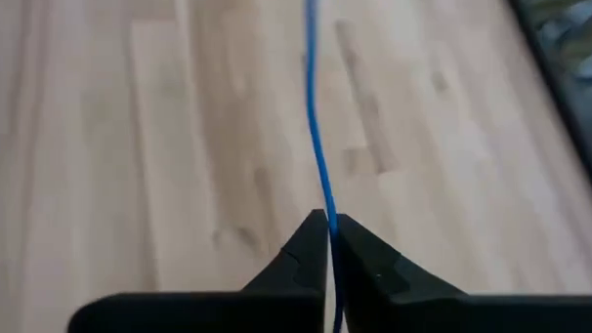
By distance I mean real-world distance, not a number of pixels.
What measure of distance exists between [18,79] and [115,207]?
0.418 ft

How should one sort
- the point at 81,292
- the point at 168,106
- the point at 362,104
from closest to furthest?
the point at 81,292, the point at 168,106, the point at 362,104

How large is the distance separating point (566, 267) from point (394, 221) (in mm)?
253

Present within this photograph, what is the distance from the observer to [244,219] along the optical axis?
0.899 ft

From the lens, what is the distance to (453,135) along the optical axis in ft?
1.283

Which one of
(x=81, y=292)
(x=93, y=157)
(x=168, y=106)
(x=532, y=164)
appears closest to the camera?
(x=81, y=292)

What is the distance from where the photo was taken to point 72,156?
9.70 inches

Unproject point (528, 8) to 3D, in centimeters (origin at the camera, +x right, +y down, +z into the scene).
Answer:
(38.9, -26.6, 52.2)

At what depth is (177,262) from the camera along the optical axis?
246 mm

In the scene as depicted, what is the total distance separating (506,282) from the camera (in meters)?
0.345

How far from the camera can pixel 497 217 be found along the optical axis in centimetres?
37.1

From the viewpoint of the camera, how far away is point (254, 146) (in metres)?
0.299

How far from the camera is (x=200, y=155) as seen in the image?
0.279 metres

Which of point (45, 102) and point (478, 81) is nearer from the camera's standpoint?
point (45, 102)

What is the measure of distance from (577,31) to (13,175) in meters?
2.391

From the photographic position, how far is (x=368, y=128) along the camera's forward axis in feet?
1.148

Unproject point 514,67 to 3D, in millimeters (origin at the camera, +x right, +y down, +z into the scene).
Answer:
(340, -153, 484)

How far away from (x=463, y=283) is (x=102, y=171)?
0.359 meters

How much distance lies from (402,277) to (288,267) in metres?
0.023

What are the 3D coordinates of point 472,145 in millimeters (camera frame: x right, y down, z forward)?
(225, -27, 397)

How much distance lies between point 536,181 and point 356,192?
0.915 feet

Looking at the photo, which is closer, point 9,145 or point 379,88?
point 9,145

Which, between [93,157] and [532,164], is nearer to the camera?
[93,157]
